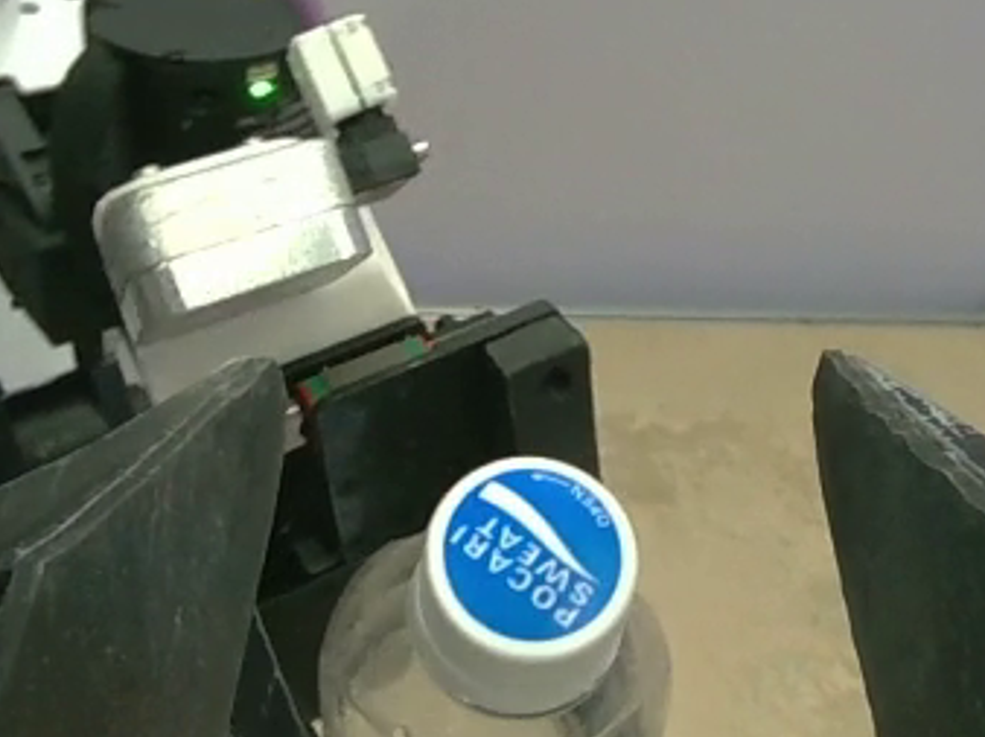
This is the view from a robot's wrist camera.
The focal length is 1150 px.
1. How wide do my fingers need to spread to hold the white cap?
About 2.7 cm.
2. How much distance lies between the bottle at 491,653 and the white cap at 523,589, point to point?
About 0.9 cm.
